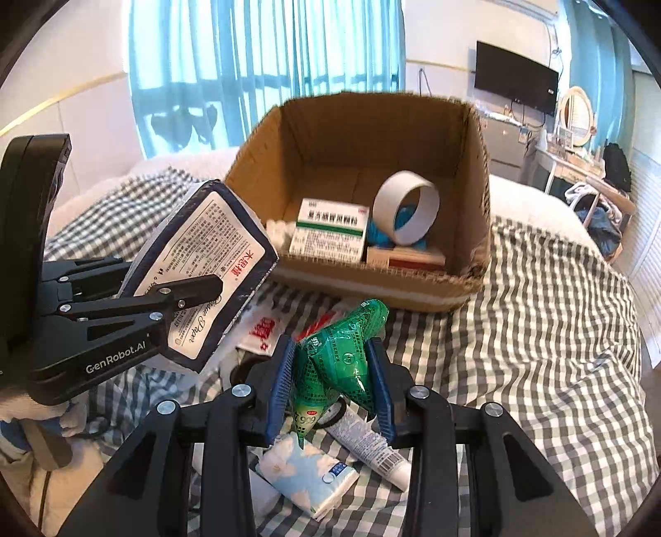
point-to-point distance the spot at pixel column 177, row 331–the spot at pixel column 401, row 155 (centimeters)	34.9
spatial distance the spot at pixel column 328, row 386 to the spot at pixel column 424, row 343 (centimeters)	19.1
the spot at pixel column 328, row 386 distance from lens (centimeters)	10.5
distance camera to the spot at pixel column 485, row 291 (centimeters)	27.3
